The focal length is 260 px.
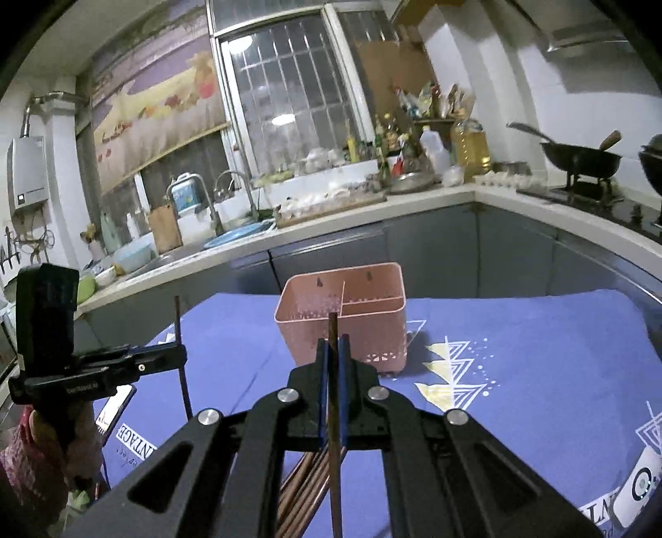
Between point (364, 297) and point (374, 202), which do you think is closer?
point (364, 297)

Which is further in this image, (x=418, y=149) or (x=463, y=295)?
(x=418, y=149)

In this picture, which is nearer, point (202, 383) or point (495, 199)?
point (202, 383)

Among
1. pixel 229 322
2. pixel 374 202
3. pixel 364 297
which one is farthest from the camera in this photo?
pixel 374 202

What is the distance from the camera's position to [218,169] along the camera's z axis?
1.239m

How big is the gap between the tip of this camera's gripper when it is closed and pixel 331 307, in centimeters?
26.3

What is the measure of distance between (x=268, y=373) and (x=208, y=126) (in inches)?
55.02

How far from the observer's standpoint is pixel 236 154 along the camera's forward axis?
3.905 feet

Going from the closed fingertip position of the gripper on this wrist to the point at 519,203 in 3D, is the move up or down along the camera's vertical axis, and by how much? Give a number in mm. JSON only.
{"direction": "up", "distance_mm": 263}

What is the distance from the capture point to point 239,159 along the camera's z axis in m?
1.205

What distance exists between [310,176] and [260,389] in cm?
111.8

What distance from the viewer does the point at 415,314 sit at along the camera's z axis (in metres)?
0.437

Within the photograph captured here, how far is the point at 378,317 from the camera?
0.285 metres

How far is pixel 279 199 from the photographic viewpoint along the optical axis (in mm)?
1243

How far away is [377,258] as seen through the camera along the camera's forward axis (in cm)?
84.6

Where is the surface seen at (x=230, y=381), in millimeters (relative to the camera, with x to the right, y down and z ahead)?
(-169, 161, 374)

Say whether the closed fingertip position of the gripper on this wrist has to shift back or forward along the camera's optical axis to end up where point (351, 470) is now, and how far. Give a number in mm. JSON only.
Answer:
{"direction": "forward", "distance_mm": 85}

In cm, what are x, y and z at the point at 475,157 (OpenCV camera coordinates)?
(61.6, -54.8, 88.1)

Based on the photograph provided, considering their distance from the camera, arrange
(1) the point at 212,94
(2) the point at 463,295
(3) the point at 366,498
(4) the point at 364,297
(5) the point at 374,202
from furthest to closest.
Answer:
1. (1) the point at 212,94
2. (2) the point at 463,295
3. (5) the point at 374,202
4. (4) the point at 364,297
5. (3) the point at 366,498

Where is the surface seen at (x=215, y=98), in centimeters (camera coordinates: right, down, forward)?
(-66.8, -104.9, 104.5)

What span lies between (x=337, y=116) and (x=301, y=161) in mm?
438

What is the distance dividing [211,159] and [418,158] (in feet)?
3.662

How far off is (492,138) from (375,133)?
0.634m

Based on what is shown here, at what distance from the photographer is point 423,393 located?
28.0 cm

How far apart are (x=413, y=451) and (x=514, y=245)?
812 millimetres

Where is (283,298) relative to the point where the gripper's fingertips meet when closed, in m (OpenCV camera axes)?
(-0.070, -0.016, 0.222)

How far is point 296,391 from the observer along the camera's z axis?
0.081 m
